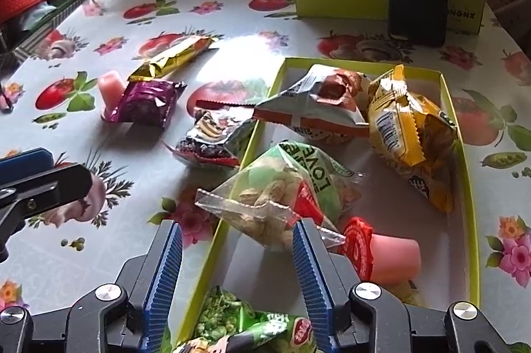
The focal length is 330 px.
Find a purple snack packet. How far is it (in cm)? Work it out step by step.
Location: (147, 102)
Edges: (141, 123), (146, 79)
Span in pixels = √((146 - 141)² + (123 - 79)²) = 44 px
Physical span ≈ 4.4 cm
Depth = focal length · physical span / span in pixels = 330 · 4.4 / 44 = 33.0 cm
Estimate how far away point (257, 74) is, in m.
0.357
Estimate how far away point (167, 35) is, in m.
0.470
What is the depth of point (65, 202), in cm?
15.3
